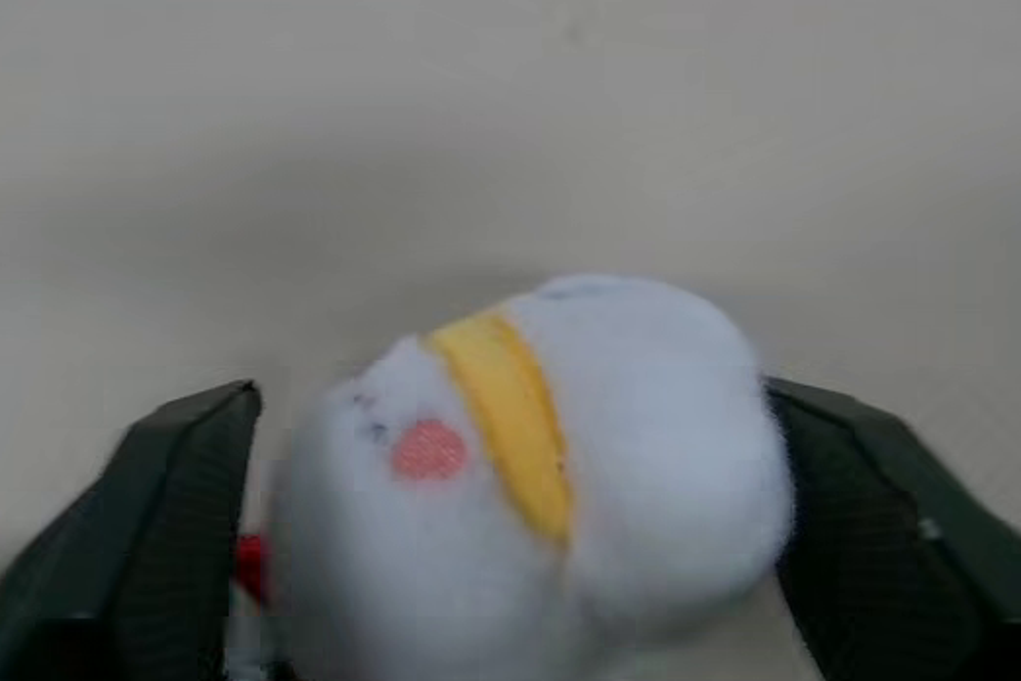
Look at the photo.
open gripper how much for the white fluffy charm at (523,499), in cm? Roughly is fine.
around 4 cm
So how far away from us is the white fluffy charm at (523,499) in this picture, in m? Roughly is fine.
around 0.08 m
